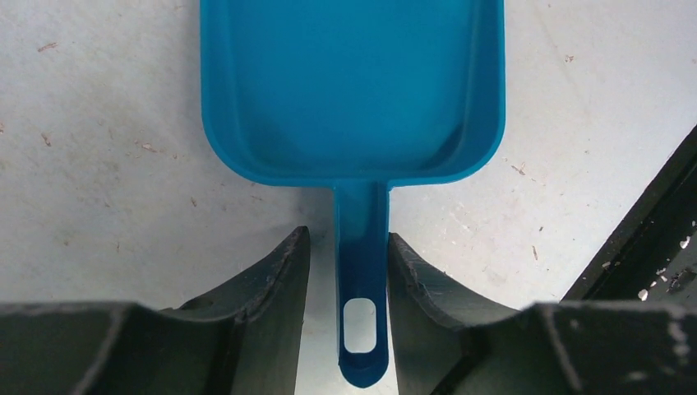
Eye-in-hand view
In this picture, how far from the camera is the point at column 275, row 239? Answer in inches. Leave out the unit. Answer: 6.0
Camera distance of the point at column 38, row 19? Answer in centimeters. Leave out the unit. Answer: 14.1
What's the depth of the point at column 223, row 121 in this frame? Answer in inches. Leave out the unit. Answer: 5.6
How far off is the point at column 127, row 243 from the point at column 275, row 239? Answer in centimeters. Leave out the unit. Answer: 6.1
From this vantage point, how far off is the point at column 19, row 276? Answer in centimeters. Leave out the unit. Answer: 14.1
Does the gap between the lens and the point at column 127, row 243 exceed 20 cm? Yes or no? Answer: No.
